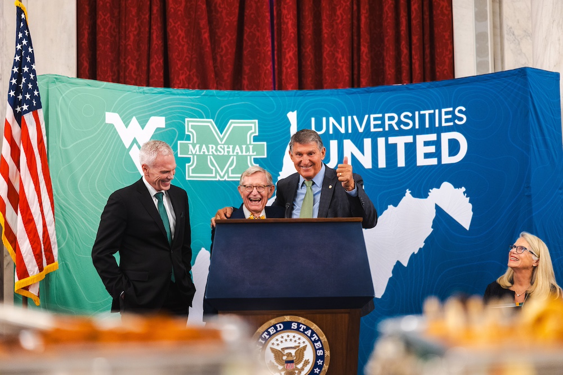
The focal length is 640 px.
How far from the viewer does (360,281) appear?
8.77ft

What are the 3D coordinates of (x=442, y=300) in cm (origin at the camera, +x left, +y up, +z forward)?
(-123, -86, 490)

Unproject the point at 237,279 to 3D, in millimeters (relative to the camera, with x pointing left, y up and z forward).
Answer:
(181, -381, 2664)

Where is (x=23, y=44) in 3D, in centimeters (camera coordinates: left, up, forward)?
(198, 110, 495)

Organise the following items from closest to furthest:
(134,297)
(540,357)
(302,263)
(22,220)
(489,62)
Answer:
(540,357) → (302,263) → (134,297) → (22,220) → (489,62)

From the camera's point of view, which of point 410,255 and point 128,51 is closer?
point 410,255

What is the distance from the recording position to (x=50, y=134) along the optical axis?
4.92m

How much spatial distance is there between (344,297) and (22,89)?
131 inches

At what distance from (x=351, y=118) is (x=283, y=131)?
1.84 feet

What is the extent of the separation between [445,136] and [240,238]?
8.81 feet

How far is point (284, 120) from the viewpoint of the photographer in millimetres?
5250

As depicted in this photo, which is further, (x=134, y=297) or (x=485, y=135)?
(x=485, y=135)

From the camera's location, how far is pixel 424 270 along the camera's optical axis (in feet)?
16.2

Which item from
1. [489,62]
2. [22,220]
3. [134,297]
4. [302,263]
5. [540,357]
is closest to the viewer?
[540,357]

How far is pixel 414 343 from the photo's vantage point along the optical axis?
1016mm

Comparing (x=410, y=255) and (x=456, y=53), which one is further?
(x=456, y=53)

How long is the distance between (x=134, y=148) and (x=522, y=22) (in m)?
3.63

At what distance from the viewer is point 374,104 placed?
16.9 ft

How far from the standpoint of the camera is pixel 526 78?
15.0 feet

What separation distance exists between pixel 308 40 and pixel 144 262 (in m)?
3.46

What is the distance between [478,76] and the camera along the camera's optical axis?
15.9 feet

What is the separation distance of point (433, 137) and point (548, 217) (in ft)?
3.38

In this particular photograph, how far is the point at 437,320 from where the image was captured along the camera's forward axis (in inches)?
43.6
